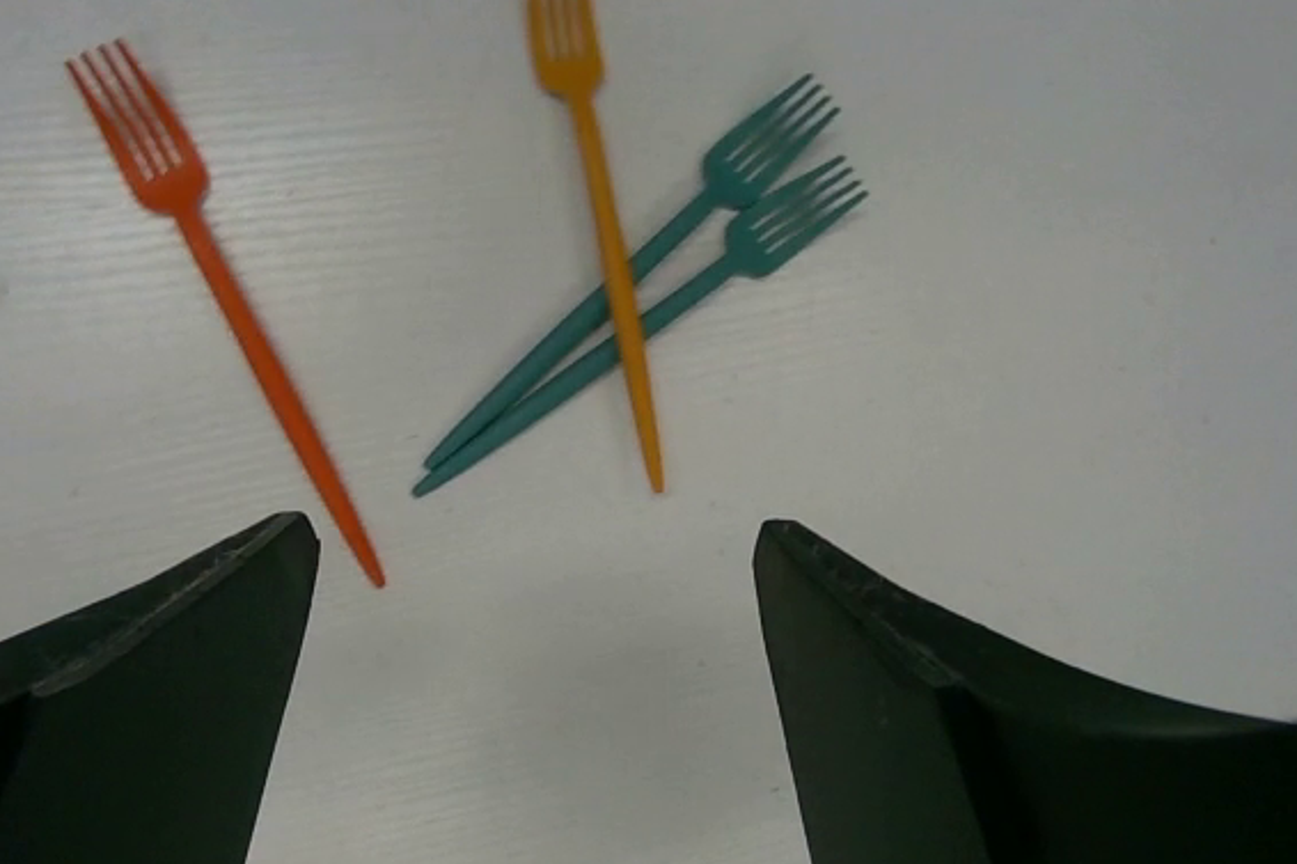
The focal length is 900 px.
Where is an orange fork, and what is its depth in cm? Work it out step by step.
Pixel: (156, 156)
Endpoints: (98, 45), (382, 582)
Apparent size = √((382 − 98)² + (582 − 45)²) = 607 px
Actual size ≈ 18.1 cm
Depth = focal length × actual size ÷ apparent size = 900 × 18.1 ÷ 607 = 26.8 cm
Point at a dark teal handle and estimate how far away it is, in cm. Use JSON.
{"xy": [590, 315], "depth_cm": 29.0}
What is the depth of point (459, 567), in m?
0.291
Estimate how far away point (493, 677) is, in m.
0.294
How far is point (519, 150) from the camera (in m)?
0.288
